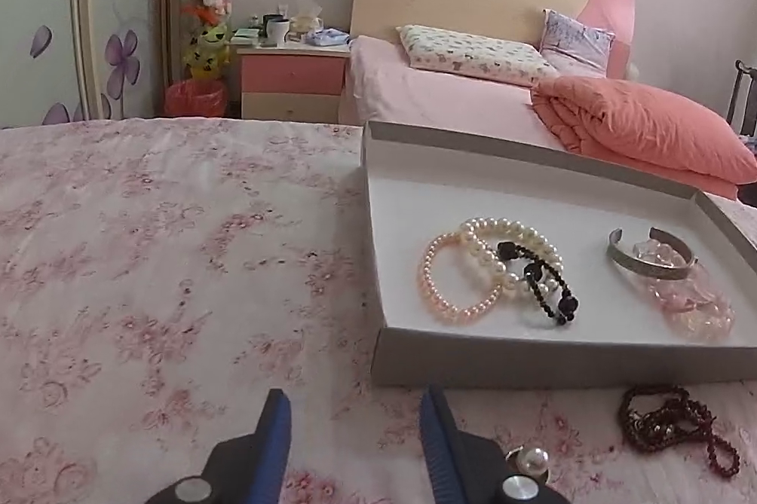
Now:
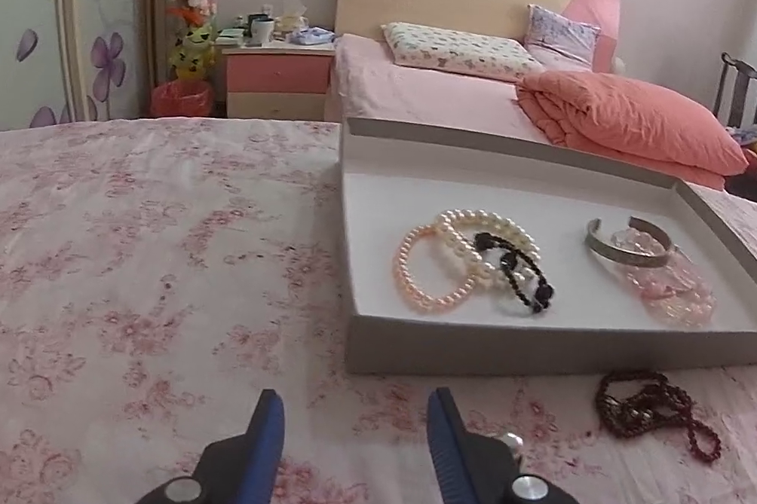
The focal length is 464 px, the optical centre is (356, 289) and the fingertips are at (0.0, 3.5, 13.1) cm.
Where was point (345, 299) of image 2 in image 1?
[371, 308]
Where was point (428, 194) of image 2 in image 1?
[451, 201]
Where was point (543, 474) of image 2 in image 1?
[561, 485]
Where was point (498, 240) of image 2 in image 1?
[522, 250]
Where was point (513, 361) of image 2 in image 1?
[537, 375]
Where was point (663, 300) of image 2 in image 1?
[683, 313]
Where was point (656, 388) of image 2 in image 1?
[677, 402]
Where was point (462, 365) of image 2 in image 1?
[487, 378]
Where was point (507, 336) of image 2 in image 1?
[532, 349]
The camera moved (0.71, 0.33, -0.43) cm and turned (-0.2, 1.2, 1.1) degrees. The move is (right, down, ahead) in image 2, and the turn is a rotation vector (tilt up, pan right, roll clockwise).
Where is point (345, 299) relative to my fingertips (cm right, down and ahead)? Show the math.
Same point in image 1: (371, 308)
Lens distortion: small
With the camera's turn undone = (371, 308) rotated by (0.2, -1.2, -1.1) degrees = (362, 306)
Parallax in x = 362 − 345 = 17 px
Pixels from centre = 362 − 356 = 6 px
Depth = (focal length × move right − pixels from centre × move ahead) ÷ parallax = (464 × 0.71 − 6 × (-0.43)) ÷ 17 = (329.44 − (-2.58)) ÷ 17 = 332.02 ÷ 17 = 19.5 cm
Right of the camera = (x − centre x) × depth ÷ focal length = (345 − 356) × 19.5 ÷ 464 = -0.5 cm
Down from the camera = (y − centre y) × depth ÷ focal length = (299 − 289) × 19.5 ÷ 464 = 0.4 cm
From the fingertips = (right, down, depth) − fingertips = (-0.5, 0.4, 19.5) − (0.0, 3.5, 13.1) = (-0.5, -3.1, 6.4) cm
Between the fingers? no
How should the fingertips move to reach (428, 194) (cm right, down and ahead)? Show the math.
Same point in image 1: (451, 201)
Lens distortion: too large to triangulate
Depth by eye ≈ 31.8 cm
Right of the camera = (x − centre x) × depth ÷ focal length = (428 − 356) × 31.8 ÷ 464 = 4.9 cm
Down from the camera = (y − centre y) × depth ÷ focal length = (194 − 289) × 31.8 ÷ 464 = -6.5 cm
From the fingertips = (right, down, depth) − fingertips = (4.9, -6.5, 31.8) − (0.0, 3.5, 13.1) = (4.9, -10.0, 18.7) cm
Between the fingers? no
